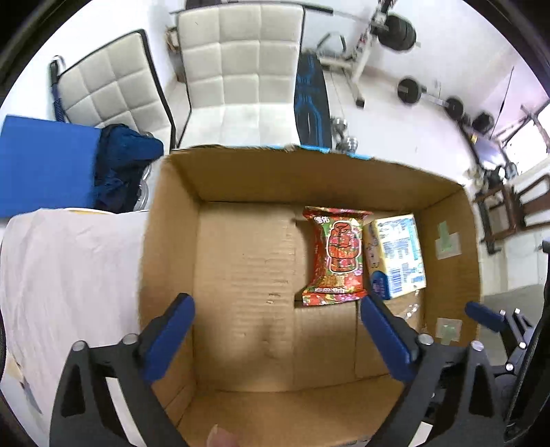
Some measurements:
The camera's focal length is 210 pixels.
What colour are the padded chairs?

White

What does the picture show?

A robot gripper's view of an open cardboard box with two packaged items inside, in a room with white chairs and gym equipment.

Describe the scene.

An open cardboard box holds a red packet and a white, blue and yellow package, with dark gripper fingers reaching in from the bottom of the view. Behind the box are white padded chairs, and dark blue fabric and a flat blue object lie to the left. Weights and other gym equipment stand in the background on a pale floor.

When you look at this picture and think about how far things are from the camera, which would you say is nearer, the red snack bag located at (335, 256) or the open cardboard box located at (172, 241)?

the open cardboard box

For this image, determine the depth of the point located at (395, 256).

0.208 m

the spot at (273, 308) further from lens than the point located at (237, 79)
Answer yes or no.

no

